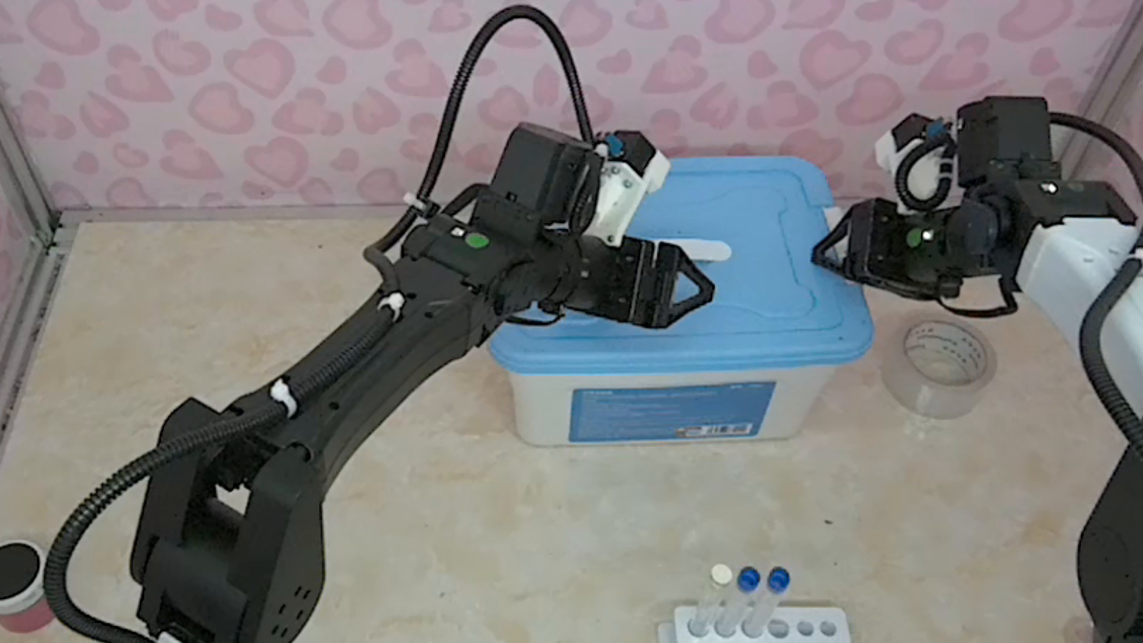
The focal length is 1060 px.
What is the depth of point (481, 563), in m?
0.96
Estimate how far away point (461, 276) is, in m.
0.68
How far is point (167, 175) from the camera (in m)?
1.23
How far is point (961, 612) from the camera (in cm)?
92.2
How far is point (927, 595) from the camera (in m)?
0.93
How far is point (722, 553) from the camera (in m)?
0.96
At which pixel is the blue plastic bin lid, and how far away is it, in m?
(753, 225), 0.966 m
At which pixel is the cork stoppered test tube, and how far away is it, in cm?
(721, 575), 76.9 cm
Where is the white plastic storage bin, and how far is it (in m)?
(553, 407), 0.969 m
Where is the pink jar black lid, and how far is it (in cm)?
(7, 581), 88.5 cm
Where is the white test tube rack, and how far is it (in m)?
(797, 640), 0.858 m
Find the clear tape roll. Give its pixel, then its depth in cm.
(940, 369), 108.1 cm
